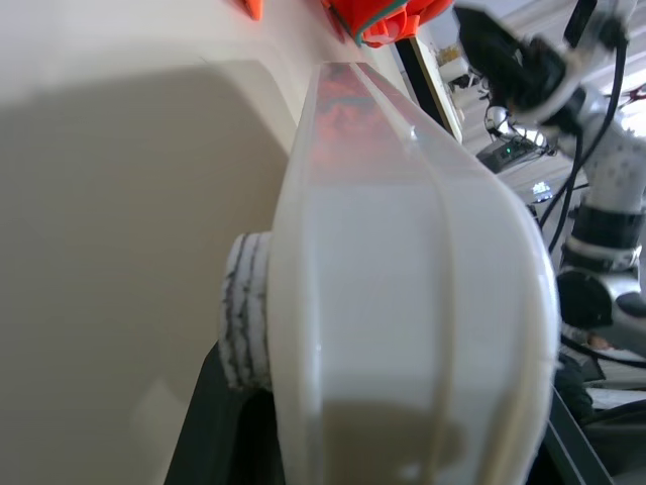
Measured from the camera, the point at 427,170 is 0.07 m away.
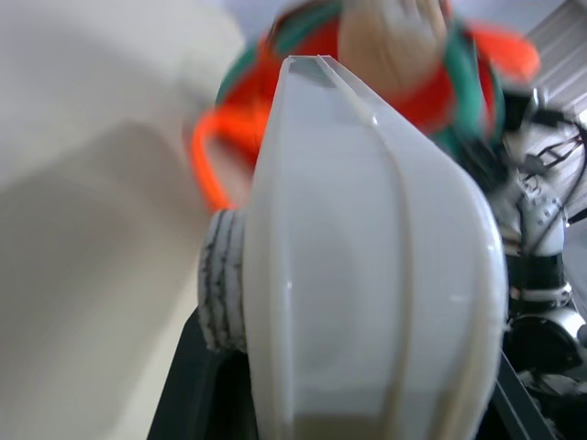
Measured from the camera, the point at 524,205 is 0.34 m away.
